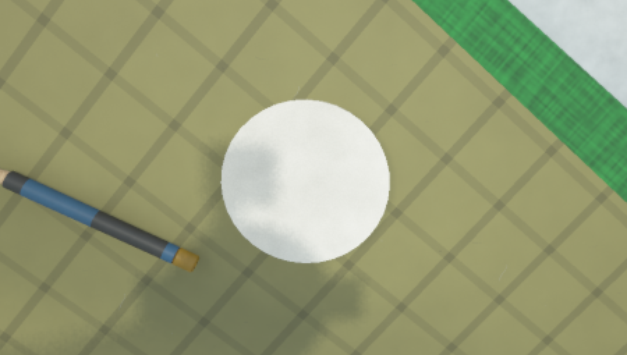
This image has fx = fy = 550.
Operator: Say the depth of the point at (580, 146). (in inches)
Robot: 11.8
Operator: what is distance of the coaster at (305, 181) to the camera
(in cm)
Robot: 30.8
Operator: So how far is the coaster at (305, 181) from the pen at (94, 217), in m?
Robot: 0.117
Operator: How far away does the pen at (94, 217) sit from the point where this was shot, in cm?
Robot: 31.3
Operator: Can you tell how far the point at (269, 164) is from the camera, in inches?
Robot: 12.1
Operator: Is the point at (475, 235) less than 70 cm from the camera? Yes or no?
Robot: yes
